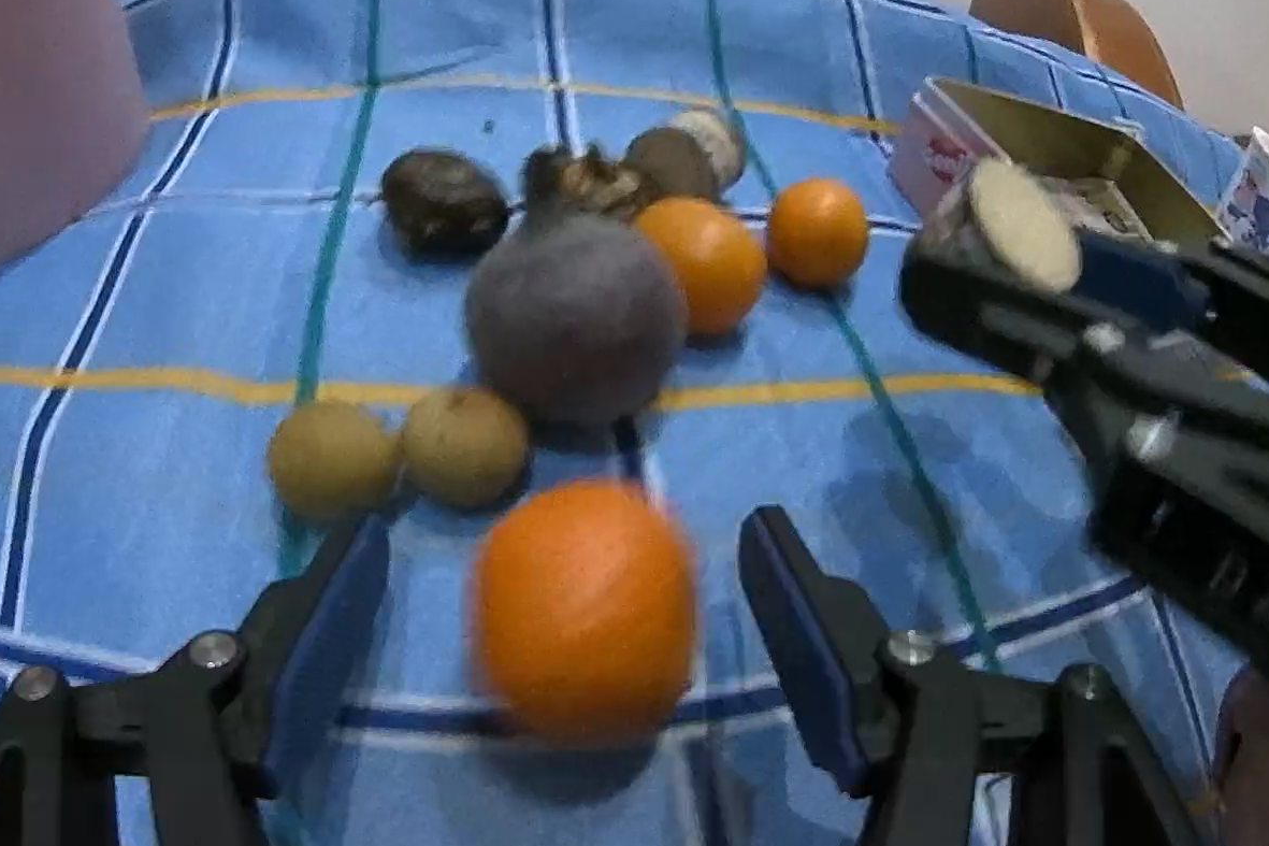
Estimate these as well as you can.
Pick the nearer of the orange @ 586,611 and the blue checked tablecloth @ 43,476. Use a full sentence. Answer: Between the orange @ 586,611 and the blue checked tablecloth @ 43,476, the one closer to the camera is the orange.
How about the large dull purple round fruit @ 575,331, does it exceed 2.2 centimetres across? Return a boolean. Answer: true
